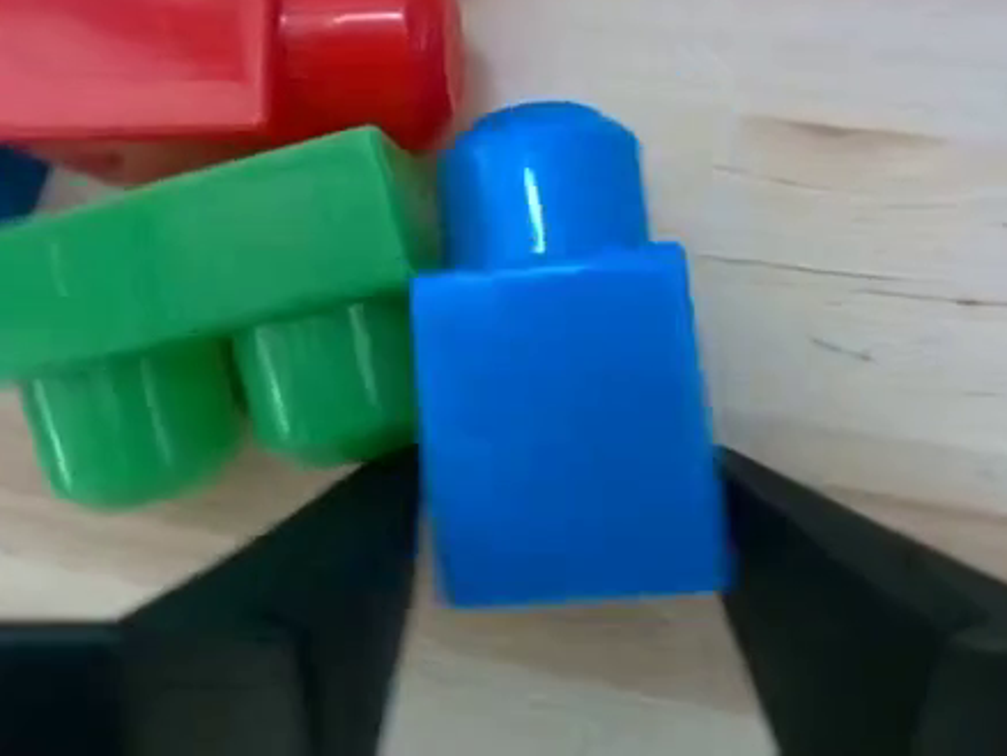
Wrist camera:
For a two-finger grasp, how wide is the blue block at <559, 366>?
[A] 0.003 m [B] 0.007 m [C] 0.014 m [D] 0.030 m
D
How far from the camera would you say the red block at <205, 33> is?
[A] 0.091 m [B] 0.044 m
A
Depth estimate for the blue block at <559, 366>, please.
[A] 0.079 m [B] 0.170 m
A
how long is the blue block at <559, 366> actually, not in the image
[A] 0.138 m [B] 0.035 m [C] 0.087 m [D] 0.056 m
D
